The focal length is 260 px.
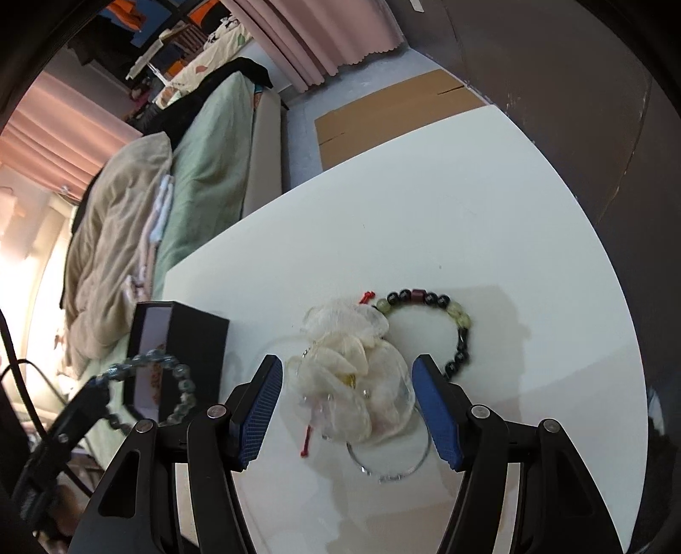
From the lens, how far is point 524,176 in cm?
13.0

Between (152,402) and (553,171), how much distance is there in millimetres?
412

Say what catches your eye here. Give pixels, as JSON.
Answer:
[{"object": "silver ring", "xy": [392, 469]}]

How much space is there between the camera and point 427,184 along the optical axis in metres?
0.165

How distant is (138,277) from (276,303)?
1.119ft

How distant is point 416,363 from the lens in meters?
0.108

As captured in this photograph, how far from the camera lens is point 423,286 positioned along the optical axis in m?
0.148

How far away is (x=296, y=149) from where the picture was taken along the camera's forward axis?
3.440ft

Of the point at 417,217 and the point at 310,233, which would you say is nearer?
the point at 417,217

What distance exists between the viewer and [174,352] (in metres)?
0.165

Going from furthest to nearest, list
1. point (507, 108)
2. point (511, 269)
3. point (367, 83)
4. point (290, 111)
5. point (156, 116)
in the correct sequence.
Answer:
point (290, 111) → point (367, 83) → point (156, 116) → point (507, 108) → point (511, 269)

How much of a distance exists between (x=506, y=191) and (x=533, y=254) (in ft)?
0.152

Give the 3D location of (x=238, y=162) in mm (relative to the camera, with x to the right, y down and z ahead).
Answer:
(-290, -360, 616)

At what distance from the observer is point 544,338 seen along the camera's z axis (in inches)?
4.12

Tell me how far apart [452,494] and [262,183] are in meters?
0.790

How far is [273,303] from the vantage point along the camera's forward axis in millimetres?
200

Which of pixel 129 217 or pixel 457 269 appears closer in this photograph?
pixel 457 269

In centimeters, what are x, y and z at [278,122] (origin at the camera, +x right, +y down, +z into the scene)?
(-30.3, -79.4, 100.5)
